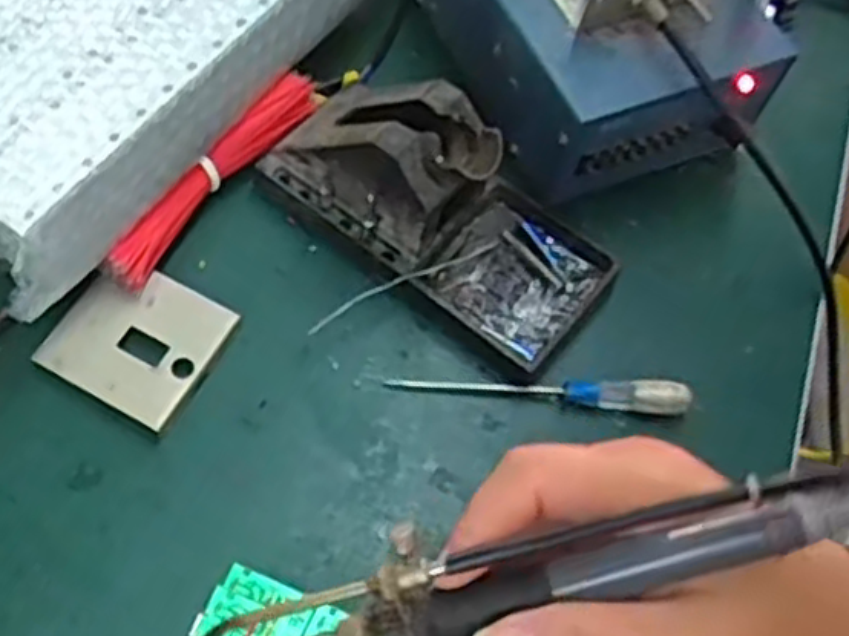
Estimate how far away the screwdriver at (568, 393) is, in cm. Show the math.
Edges: (390, 389), (689, 389)
Real size across the view: about 12.7 cm
Size in pixels = 689 - 390 = 299 px
Focal length: about 970 px
Depth = focal length * real size / size in pixels = 970 * 12.7 / 299 = 41.2 cm
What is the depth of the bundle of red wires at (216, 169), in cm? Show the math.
Edges: (309, 78), (114, 279)
Real size across the view: about 12.9 cm
Size in pixels = sqrt((309 - 114)^2 + (279 - 78)^2) = 280 px
Depth = focal length * real size / size in pixels = 970 * 12.9 / 280 = 44.7 cm
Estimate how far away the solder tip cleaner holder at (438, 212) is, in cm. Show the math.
Edges: (323, 103), (582, 325)
Real size across the view: about 15.2 cm
Size in pixels = sqrt((582 - 323)^2 + (325 - 103)^2) = 341 px
Depth = focal length * real size / size in pixels = 970 * 15.2 / 341 = 43.2 cm
